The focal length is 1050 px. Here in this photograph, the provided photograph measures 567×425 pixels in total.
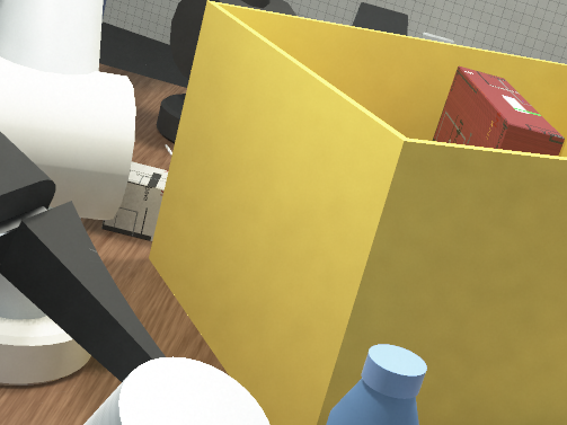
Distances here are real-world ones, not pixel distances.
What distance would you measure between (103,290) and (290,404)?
0.855 ft

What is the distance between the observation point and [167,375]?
35.8 centimetres

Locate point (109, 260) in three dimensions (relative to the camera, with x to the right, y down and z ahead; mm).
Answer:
(-141, 39, 857)

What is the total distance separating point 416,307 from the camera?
0.617 meters

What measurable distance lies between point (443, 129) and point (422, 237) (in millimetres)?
278

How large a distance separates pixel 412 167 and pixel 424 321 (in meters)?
0.105

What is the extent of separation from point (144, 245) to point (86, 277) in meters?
0.486

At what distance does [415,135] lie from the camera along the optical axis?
3.070 feet

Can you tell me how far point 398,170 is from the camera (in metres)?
0.570

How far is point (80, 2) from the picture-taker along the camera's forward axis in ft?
2.131

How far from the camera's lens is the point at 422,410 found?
25.83 inches

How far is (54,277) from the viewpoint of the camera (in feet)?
1.388

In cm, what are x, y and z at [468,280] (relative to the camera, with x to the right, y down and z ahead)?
(11.0, 4.0, 62.5)

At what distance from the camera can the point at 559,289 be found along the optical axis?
66.2 cm

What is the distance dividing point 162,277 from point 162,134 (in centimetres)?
37.3

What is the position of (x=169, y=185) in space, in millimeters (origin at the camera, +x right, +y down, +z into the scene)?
(-92, -22, 850)

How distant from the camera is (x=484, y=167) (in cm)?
59.4
